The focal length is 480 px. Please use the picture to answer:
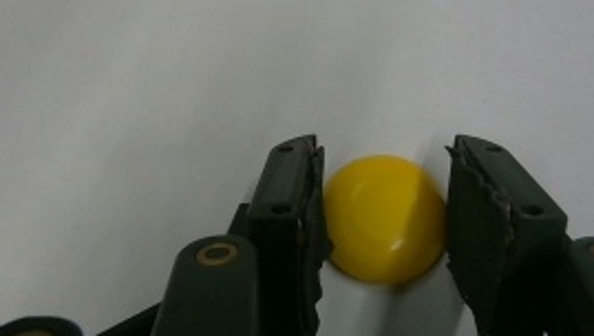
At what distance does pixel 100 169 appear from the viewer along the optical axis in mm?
119

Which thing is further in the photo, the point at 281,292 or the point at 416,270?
the point at 416,270

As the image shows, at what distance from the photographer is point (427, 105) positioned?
0.381ft

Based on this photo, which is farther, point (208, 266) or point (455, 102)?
point (455, 102)

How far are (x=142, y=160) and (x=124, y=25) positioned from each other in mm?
40

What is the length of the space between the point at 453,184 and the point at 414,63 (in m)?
0.043

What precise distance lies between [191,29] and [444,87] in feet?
0.224

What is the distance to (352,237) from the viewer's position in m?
0.089

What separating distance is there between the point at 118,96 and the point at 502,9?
10.3cm

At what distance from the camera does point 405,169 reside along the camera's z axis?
0.094 meters

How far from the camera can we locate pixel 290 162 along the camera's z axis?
8.8cm

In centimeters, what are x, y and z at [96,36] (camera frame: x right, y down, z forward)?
(-5.3, -3.5, 13.2)

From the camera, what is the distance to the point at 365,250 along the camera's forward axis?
0.088 meters

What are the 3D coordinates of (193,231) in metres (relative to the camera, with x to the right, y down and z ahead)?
(-0.023, 0.014, 0.112)

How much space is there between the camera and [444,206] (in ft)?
0.310

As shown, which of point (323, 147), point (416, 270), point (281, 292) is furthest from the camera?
point (323, 147)

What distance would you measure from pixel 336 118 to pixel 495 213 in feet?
0.178

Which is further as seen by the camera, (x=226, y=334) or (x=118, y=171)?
(x=118, y=171)

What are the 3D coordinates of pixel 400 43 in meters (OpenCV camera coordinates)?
(0.027, -0.033, 0.122)

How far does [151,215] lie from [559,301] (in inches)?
3.40

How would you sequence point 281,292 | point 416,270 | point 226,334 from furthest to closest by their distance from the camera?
point 416,270, point 281,292, point 226,334

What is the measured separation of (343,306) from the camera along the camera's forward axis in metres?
0.103

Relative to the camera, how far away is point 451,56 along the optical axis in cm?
12.0
